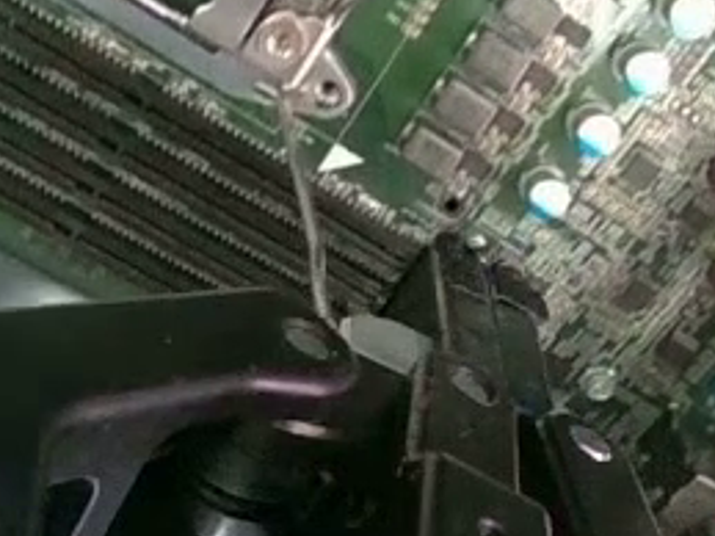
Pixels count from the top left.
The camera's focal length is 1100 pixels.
What's the depth of the thin locking lever near (310, 222) in this frame?
A. 0.142 m B. 0.214 m
B
Point (106, 73) — depth?
A. 0.206 m B. 0.875 m C. 0.100 m D. 0.424 m
A
How far is point (161, 258) from where the picture was taken?
A. 1.762 m B. 0.442 m C. 0.882 m D. 0.221 m
D
What's the spatial distance between point (161, 258) and the thin locking lever near (310, 222)?
A. 0.032 m B. 0.049 m
A
What's the depth of point (396, 78) in this frame?
A. 0.340 m B. 0.206 m C. 0.561 m D. 0.125 m
B
is point (48, 70) closer than 0.5 m to the camera
A. Yes B. No
A
Point (277, 34) farther than point (216, 448) by?
A. 0.146 m B. 0.231 m C. 0.365 m D. 0.092 m
D
